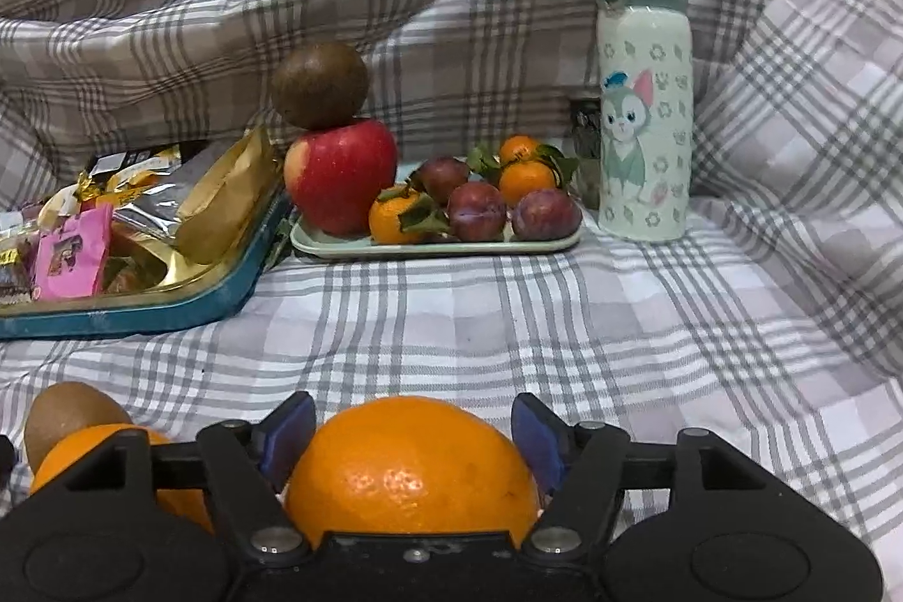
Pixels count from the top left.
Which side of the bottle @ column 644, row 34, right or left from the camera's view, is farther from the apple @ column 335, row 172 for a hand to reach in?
right
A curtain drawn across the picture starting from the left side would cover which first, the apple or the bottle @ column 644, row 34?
the apple
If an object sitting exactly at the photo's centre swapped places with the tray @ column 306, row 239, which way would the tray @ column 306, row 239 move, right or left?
right
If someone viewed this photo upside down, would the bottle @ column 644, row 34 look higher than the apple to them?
no
